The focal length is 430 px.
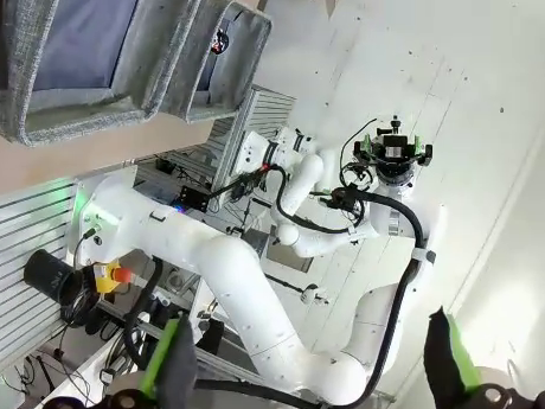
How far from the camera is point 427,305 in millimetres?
3443

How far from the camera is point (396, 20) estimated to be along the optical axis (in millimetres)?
3078

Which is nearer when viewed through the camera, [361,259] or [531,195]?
[531,195]

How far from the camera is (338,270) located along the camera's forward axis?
3.583 metres

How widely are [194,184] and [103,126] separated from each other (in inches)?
68.59

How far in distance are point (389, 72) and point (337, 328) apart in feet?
7.244

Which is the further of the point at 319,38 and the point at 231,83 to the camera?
the point at 319,38

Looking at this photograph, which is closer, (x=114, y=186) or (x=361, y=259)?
(x=114, y=186)

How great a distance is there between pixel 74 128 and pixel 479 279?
3421 millimetres

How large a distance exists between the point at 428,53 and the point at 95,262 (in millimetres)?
2972

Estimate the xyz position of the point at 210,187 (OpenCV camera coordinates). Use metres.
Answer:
(-0.317, -0.085, 2.177)

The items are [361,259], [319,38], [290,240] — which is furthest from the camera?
[361,259]

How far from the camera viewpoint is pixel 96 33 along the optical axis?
48.3 cm

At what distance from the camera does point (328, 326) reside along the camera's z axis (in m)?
3.678

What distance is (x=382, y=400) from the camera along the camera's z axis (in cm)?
366.9

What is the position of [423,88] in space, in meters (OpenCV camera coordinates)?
(1.172, -0.911, 3.140)

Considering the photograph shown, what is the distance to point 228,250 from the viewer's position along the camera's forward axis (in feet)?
2.710

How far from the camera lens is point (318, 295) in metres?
3.088

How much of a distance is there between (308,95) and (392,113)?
0.679 metres

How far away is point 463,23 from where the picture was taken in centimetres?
295.7

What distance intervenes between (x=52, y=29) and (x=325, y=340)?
3.658 metres

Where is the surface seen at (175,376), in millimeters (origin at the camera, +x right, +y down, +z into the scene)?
(-29, 51, 119)

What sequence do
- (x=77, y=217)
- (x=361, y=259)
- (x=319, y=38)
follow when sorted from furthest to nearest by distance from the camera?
1. (x=361, y=259)
2. (x=319, y=38)
3. (x=77, y=217)
